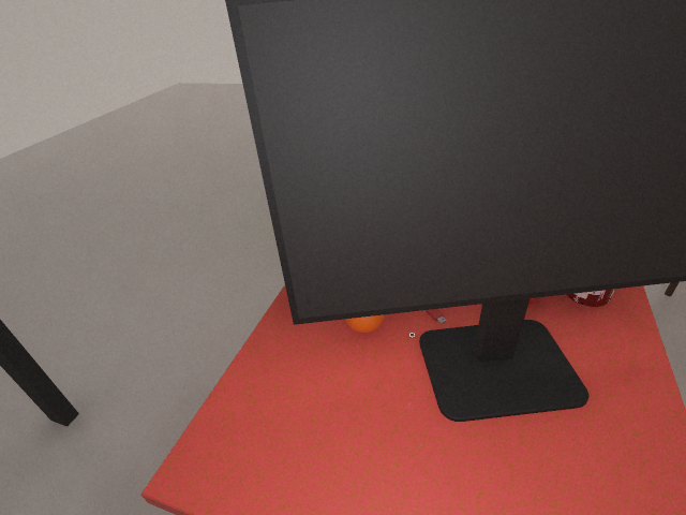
Am I right that the monitor @ (470, 168) is closer to the camera than the point at (462, 311), or not? Write 1 for yes and 0 for no.
Answer:
1
For the log: distance between the point at (462, 311) and the monitor @ (470, 168) (meters)? Roughly is fine.
Answer:
0.38
Is the point at (638, 350) or the point at (397, 109) the nearer one?
Answer:
point at (397, 109)
Which one is deeper in the image, the point at (265, 48) or the point at (576, 231)?
Answer:
point at (576, 231)
Quick one: depth of the point at (312, 282) (meters)? Roughly is fine.
Answer:
0.50
What's the depth to the point at (622, 44) (meters)? Roughly is fine.
Answer:
0.36
